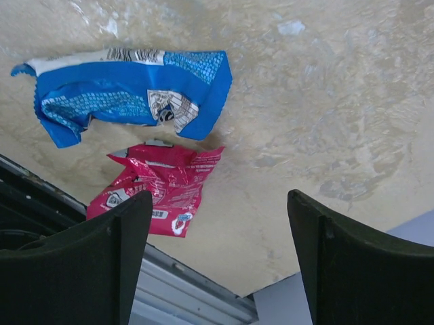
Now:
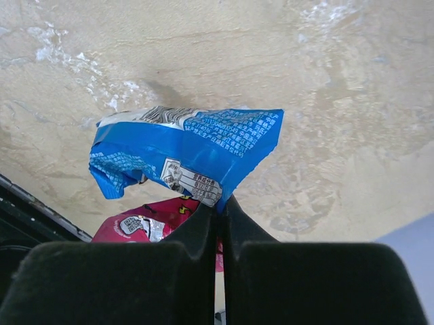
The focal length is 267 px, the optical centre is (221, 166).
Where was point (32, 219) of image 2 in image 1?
[28, 197]
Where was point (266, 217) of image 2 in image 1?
[316, 181]
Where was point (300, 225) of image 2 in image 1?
[356, 189]
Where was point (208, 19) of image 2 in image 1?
out of view
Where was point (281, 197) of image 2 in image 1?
[336, 155]
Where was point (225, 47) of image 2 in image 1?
out of view
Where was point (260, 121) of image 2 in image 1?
moved
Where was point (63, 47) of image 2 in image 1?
out of view
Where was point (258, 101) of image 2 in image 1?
[317, 13]
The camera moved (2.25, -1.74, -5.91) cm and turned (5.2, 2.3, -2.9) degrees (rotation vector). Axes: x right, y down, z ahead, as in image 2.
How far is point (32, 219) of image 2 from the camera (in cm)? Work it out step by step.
In image 1: (28, 197)
Lens distortion: small
Corrected for the turn = (28, 197) rotated by (-5.2, -2.3, 2.9) degrees = (6, 213)
Disparity in x = 6 - 32 = -26 px
Pixels from centre = 6 - 221 = -215 px
Depth = (focal length × move right - pixels from centre × move ahead) / disparity = (267 × 2.25 - (-215) × (-5.91)) / (-26) = (600.75 - 1270.65) / (-26) = -669.9 / (-26) = 25.8 cm
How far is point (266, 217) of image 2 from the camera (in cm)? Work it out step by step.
In image 1: (316, 181)
Lens distortion: small
Corrected for the turn = (316, 181) rotated by (-5.2, -2.3, 2.9) degrees = (303, 210)
Disparity in x = 303 - 266 = 37 px
Pixels from centre = 303 - 221 = 82 px
Depth = (focal length × move right - pixels from centre × move ahead) / disparity = (267 × 2.25 - 82 × (-5.91)) / 37 = (600.75 - (-484.62)) / 37 = 1085.37 / 37 = 29.3 cm
